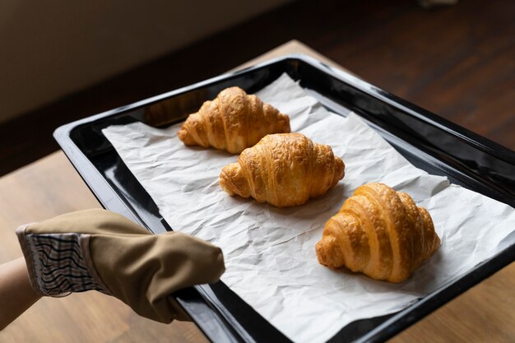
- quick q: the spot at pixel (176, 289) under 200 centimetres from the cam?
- yes
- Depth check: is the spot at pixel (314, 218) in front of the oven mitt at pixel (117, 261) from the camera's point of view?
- no
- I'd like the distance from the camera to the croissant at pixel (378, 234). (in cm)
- 91.7 centimetres
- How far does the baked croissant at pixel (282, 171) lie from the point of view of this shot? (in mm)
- 1017 millimetres
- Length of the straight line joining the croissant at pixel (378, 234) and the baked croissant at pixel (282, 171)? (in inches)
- 6.0 inches
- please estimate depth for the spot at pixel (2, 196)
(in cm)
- 116.6 centimetres
